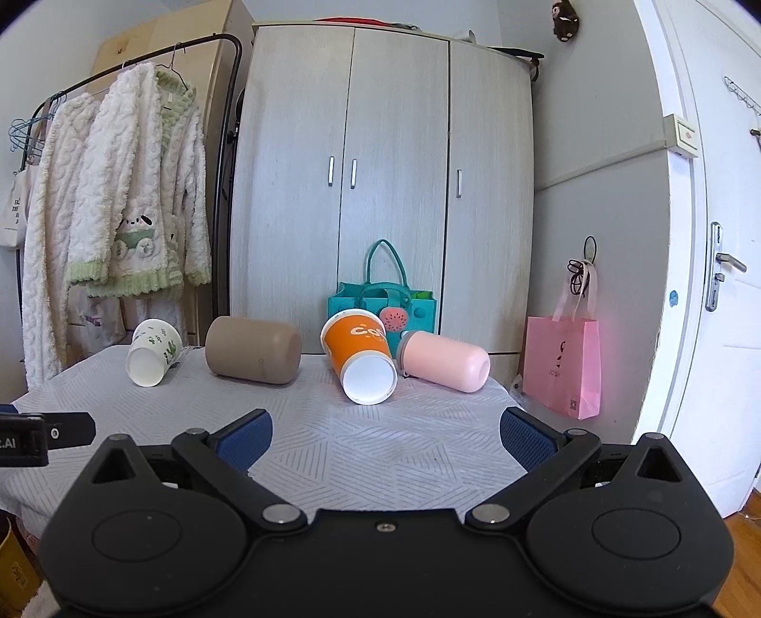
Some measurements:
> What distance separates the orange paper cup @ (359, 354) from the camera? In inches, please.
14.2 in
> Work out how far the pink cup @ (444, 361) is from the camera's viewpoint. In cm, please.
42.5 cm
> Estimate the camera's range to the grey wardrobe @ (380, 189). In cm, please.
105.8 cm
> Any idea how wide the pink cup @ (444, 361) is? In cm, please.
5.8 cm
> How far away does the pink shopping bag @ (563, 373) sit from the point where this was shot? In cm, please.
87.8 cm
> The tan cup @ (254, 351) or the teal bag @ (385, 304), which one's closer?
the tan cup
